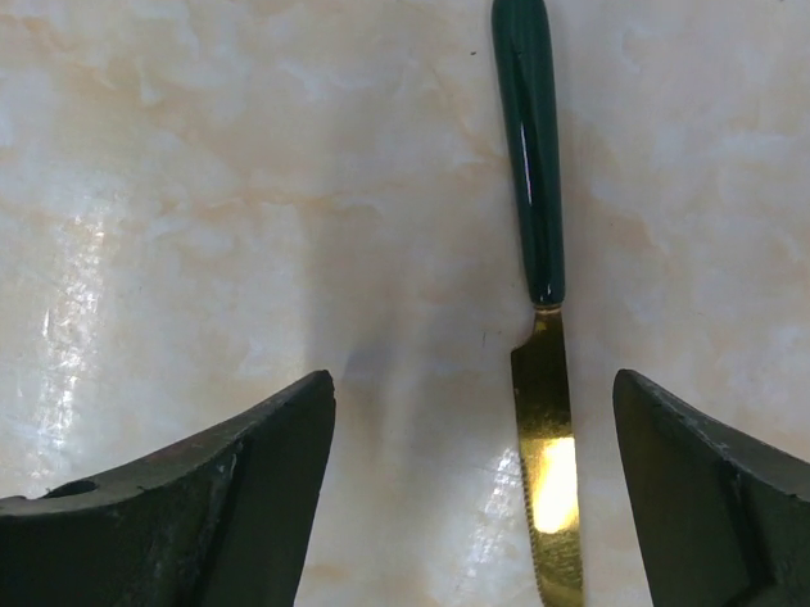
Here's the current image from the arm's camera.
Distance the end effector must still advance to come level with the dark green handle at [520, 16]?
The forward offset of the dark green handle from the gripper's fingertips along the approach axis is 6.2 cm.
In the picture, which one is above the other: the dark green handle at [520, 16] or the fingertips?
The dark green handle at [520, 16] appears above the fingertips in the picture.
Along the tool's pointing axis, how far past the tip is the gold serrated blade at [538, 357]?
Looking down the gripper's axis, the fingertips are behind the gold serrated blade by 1.1 cm.
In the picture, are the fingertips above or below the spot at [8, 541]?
The fingertips appear above the spot at [8, 541] in the picture.
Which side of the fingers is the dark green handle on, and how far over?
The lateral move that lines the hand up with the dark green handle is 1.2 cm right.
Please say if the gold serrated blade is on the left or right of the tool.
The gold serrated blade lies to the gripper's right.
